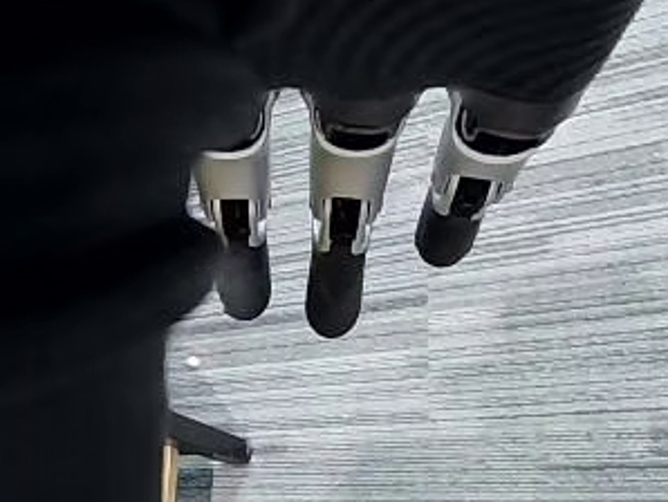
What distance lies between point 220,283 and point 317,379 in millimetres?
531

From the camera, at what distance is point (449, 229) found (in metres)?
0.17

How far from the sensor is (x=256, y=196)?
0.14 meters

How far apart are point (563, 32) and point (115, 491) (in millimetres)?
67

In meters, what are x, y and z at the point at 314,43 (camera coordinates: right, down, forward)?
(-0.002, -0.021, 0.075)

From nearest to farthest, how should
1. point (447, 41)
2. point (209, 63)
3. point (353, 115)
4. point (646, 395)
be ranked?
point (209, 63) → point (447, 41) → point (353, 115) → point (646, 395)

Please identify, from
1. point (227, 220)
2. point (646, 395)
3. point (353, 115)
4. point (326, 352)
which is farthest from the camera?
point (326, 352)

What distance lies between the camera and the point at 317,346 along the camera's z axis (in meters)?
0.69

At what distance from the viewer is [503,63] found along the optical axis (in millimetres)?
84

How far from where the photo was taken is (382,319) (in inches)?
26.76

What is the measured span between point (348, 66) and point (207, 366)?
688mm

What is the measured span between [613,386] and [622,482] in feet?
0.26

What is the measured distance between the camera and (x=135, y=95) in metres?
0.05

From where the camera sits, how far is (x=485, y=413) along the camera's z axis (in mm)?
608

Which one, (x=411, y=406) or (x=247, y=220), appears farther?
(x=411, y=406)

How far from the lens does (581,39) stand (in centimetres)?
8.4

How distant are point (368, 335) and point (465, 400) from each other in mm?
117

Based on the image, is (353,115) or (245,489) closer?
(353,115)

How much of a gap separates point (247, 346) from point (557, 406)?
0.32m

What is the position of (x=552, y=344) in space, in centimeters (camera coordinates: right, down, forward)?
(19.2, 8.4, 61.2)

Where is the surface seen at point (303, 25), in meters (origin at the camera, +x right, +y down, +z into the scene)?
(-0.003, -0.022, 0.072)

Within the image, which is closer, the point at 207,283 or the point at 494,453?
the point at 207,283

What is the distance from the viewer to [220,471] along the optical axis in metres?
0.68
